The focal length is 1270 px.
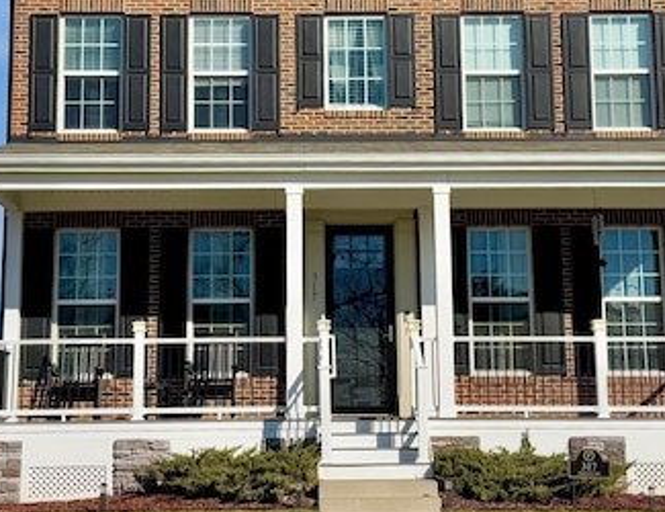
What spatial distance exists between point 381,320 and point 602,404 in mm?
3054

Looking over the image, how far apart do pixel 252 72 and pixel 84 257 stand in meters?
3.01

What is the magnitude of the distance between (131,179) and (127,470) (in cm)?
309

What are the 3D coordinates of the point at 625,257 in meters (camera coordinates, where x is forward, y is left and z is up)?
(15.50, -3.58, -0.01)

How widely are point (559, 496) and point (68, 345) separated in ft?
18.7

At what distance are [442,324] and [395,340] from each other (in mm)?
1772

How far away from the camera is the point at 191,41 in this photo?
50.7 ft

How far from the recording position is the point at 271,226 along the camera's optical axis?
1545 centimetres

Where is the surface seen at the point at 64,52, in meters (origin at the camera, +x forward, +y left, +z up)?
(15.38, 3.25, 2.47)

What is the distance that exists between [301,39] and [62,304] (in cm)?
429

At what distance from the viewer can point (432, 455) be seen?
13.0m

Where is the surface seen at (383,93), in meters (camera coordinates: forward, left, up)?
(15.38, -0.62, 1.98)

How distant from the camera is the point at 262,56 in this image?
15404 mm

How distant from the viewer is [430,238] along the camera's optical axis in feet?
49.5

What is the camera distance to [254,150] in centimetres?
1428

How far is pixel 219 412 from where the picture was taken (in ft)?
45.5

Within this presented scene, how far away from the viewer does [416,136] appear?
1520 cm

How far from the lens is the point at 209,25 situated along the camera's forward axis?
51.0 feet
